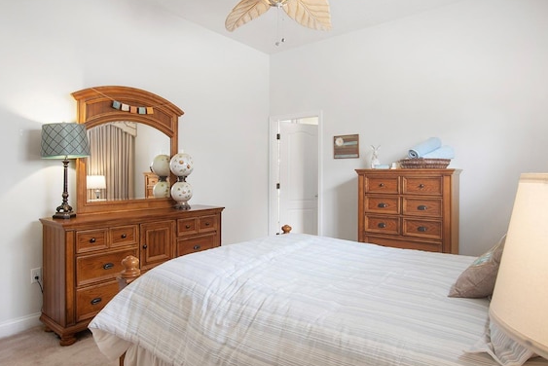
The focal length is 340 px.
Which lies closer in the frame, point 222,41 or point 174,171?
point 174,171

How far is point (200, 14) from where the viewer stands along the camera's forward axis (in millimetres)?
3693

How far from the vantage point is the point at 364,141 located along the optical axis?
13.3 feet

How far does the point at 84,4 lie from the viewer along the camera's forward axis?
119 inches

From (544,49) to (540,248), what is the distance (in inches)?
135

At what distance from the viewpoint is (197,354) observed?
51.0 inches

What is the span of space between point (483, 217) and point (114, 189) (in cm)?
353

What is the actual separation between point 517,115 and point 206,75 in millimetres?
3304

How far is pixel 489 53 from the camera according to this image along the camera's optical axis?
3.26 metres

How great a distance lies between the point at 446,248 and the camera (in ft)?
9.84

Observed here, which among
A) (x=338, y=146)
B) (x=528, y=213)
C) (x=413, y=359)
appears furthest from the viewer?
(x=338, y=146)

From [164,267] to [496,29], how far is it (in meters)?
3.61

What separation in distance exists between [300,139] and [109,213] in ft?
9.72

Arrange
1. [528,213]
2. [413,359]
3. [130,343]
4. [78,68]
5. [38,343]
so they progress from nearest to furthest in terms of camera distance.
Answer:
[528,213]
[413,359]
[130,343]
[38,343]
[78,68]

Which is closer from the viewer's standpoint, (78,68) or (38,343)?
(38,343)

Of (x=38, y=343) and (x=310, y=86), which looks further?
(x=310, y=86)

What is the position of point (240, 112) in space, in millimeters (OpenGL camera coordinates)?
(-452, 962, -4590)

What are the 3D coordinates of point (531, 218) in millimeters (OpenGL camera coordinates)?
(423, -58, -558)

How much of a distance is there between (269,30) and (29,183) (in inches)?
119

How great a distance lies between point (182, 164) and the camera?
350cm

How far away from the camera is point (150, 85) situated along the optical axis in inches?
140

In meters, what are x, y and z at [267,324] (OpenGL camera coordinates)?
(-0.02, -0.50, -1.21)

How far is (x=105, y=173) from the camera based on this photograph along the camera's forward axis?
3.08 metres
